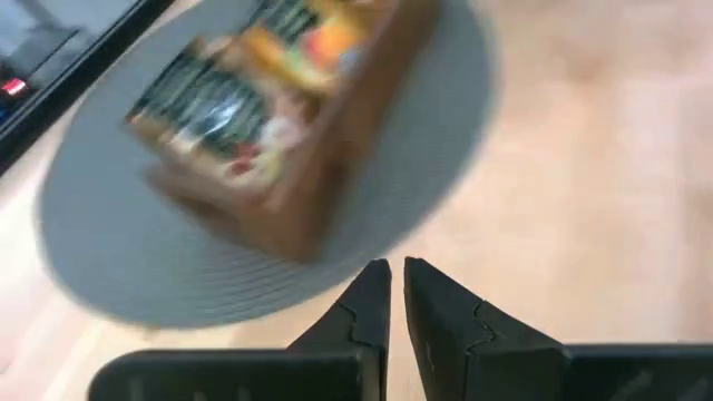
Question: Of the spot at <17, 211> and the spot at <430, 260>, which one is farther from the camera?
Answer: spot at <17, 211>

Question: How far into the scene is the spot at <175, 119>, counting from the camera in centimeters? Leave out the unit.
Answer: 16.7

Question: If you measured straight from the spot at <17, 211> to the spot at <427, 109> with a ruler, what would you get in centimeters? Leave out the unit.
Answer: 33.4

